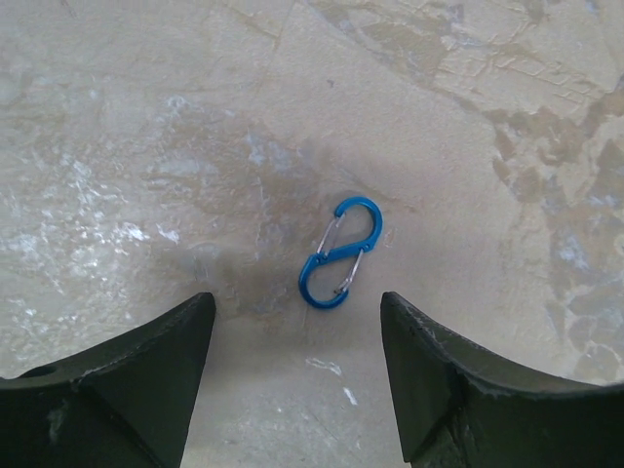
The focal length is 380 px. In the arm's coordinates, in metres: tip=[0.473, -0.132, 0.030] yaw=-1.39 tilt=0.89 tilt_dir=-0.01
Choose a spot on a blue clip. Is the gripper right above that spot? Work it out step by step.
Blue clip: at (340, 253)
Going straight down, the gripper lands at: (290, 296)
Offset right in the picture ≈ 0.022 m
Offset up in the picture ≈ 0.018 m
Picture right, in the arm's axes = (cos(yaw), sin(yaw)) = (cos(-1.39), sin(-1.39)) = (0.180, -0.984)
Picture up, in the arm's axes = (-sin(yaw), cos(yaw)) = (0.984, 0.180)
Move = offset right * picture right + offset up * picture up = 0.022 * (0.180, -0.984) + 0.018 * (0.984, 0.180) = (0.022, -0.018) m
Goal = tip + move = (0.473, -0.132) + (0.022, -0.018) = (0.495, -0.150) m
Length of the move = sqrt(0.022^2 + (-0.018)^2) = 0.028 m
Lined up (within 0.02 m)? 0.028 >= 0.02, so no
